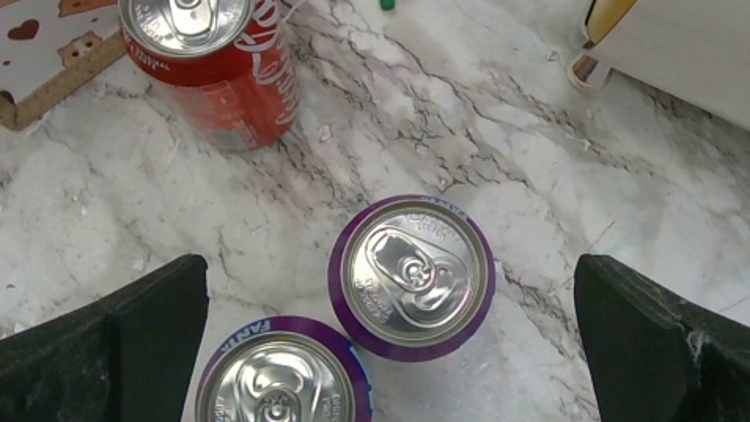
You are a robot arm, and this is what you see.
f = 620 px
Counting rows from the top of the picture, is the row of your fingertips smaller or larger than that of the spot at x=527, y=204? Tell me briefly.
The row number is larger for the fingertips.

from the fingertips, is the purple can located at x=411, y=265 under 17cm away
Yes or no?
yes

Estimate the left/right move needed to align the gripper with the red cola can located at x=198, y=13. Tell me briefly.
Best guess: 7.9cm left.

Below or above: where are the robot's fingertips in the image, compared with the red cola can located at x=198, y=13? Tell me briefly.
The robot's fingertips appear below the red cola can located at x=198, y=13 in the image.

